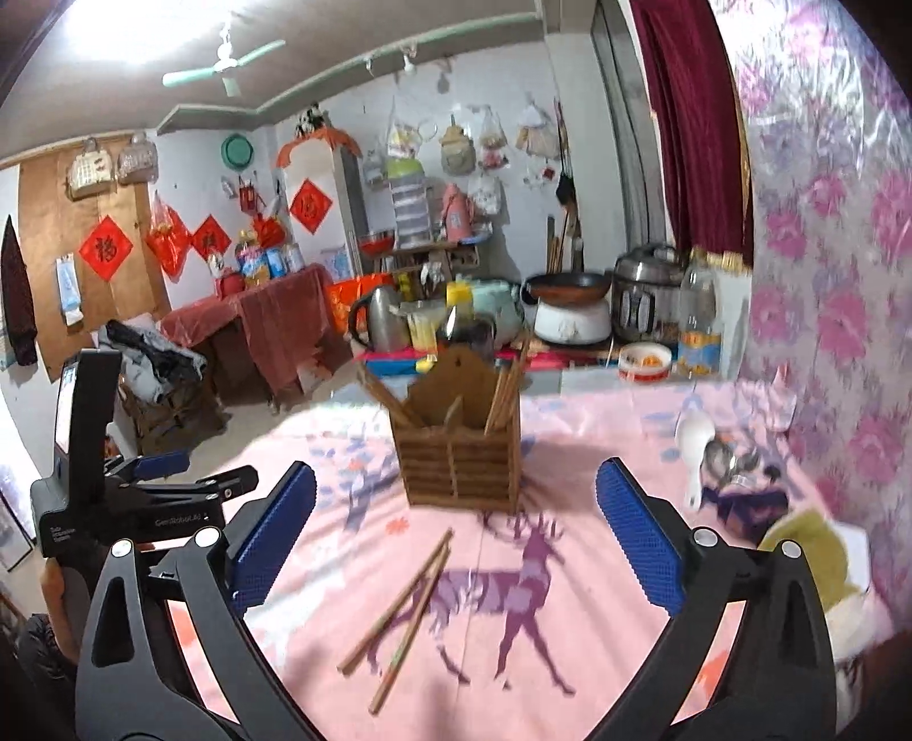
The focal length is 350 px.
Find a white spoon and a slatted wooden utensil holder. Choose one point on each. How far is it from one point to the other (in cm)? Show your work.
White spoon: at (695, 431), depth ~ 44.0 cm
Slatted wooden utensil holder: at (451, 464), depth ~ 40.1 cm
Difference in the image plane ~ 37.1 cm
Depth difference = 44.0 - 40.1 = 3.9 cm
Total distance = sqrt(difference in the image plane**2 + depth difference**2) = sqrt(37.1**2 + 3.9**2) = 37.3 cm
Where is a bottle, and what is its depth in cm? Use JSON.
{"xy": [701, 322], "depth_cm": 60.5}
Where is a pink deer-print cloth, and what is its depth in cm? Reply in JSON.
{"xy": [540, 623], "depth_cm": 24.3}
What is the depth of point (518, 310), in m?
1.031
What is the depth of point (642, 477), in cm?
40.8
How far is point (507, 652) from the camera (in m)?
0.220
